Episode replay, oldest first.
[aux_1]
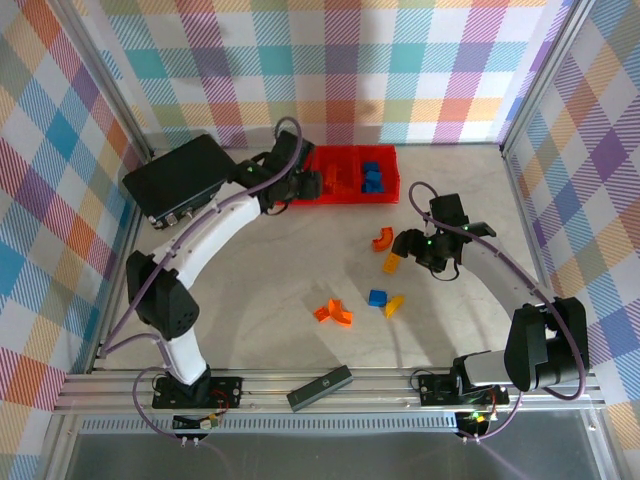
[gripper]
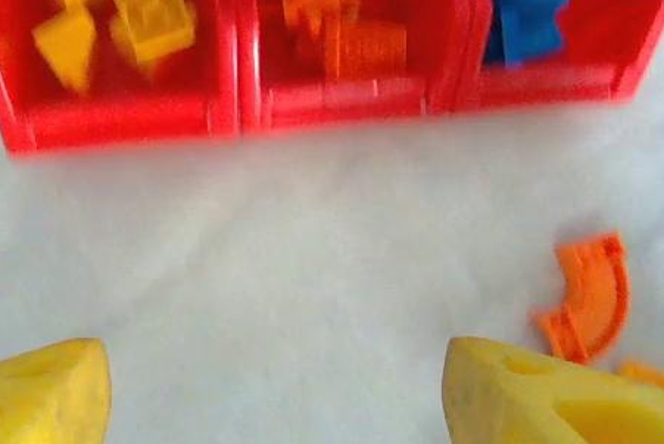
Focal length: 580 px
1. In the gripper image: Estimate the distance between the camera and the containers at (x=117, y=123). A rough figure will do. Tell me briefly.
Somewhere near 30 centimeters.
